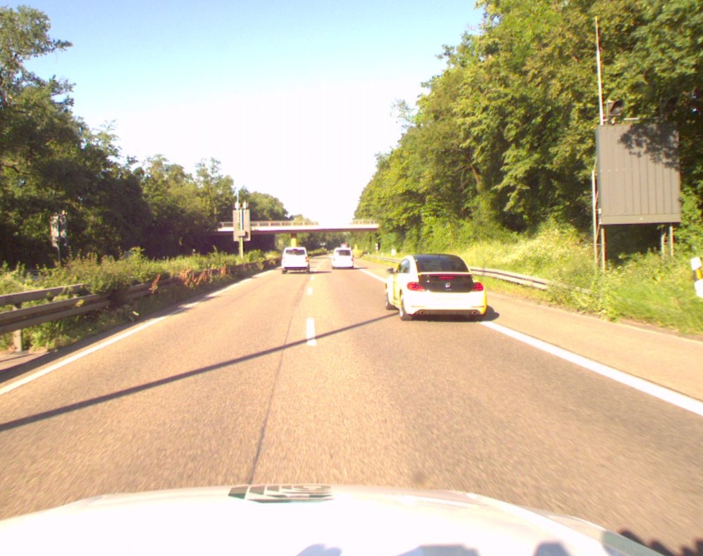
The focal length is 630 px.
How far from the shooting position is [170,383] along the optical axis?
711 cm

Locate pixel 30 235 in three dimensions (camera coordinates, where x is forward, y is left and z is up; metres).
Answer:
(43.25, 23.83, 3.09)

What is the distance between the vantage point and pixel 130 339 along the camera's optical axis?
1045 centimetres

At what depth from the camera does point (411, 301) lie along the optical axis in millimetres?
12858

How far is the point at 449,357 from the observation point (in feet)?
30.3

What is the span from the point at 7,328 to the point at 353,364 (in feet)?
16.3

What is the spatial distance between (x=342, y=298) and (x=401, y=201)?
42.2m

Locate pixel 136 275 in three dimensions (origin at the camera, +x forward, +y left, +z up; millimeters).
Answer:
(16269, 5873, 80)

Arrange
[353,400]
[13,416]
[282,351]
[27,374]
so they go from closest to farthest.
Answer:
[13,416] → [353,400] → [27,374] → [282,351]

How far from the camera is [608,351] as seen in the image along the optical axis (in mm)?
10154

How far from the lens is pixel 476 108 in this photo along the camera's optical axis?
31524 mm

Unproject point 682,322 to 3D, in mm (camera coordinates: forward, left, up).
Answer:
(12441, -5901, -781)

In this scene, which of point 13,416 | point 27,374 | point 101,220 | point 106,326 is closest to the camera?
point 13,416

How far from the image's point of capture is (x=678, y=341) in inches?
445

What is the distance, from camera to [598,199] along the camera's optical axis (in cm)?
1916

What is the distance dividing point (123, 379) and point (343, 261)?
144ft

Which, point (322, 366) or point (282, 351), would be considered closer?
point (322, 366)

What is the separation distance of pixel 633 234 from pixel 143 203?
5118 centimetres

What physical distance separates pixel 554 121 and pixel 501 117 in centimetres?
351

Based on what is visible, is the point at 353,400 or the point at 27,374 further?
the point at 27,374

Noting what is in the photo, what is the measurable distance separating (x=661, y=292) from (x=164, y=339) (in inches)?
398

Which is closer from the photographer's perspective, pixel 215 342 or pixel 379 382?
pixel 379 382

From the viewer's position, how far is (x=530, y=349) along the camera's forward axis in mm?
10115
